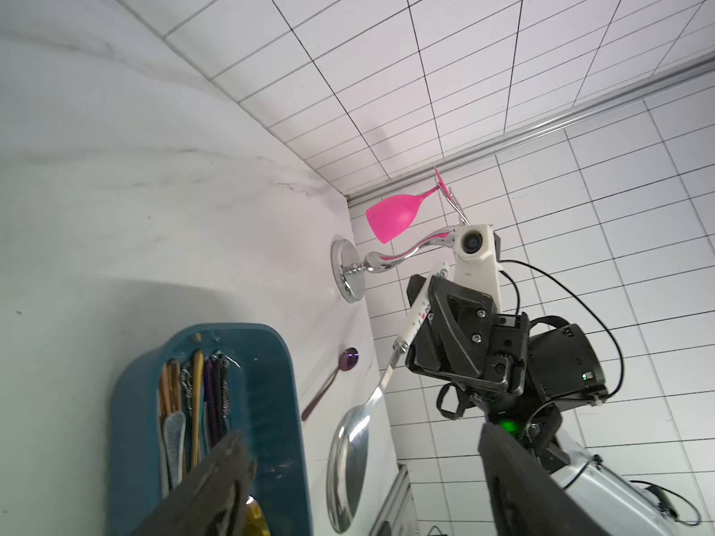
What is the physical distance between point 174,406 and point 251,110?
0.45 meters

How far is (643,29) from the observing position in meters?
0.54

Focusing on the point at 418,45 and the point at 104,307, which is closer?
the point at 104,307

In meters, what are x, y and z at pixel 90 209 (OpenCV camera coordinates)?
(-0.225, -0.046, 0.254)

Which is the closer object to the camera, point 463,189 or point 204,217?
point 204,217

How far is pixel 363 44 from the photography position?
45.2cm

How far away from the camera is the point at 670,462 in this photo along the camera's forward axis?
1.970 feet

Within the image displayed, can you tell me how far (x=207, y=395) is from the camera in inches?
11.82

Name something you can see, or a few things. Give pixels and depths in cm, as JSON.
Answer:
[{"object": "spoon", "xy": [415, 316], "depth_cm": 20.3}]

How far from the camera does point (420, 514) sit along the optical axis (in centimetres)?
76.1

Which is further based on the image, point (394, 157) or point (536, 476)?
point (394, 157)

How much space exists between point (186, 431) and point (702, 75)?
1.12 metres

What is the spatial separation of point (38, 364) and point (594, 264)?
899 mm

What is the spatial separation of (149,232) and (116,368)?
123 mm

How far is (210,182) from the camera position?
394 millimetres

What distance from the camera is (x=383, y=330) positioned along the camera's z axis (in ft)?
2.78

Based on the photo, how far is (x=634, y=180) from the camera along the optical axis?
0.68 metres

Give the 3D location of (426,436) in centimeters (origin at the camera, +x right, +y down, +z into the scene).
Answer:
(18.0, 41.0, 78.1)
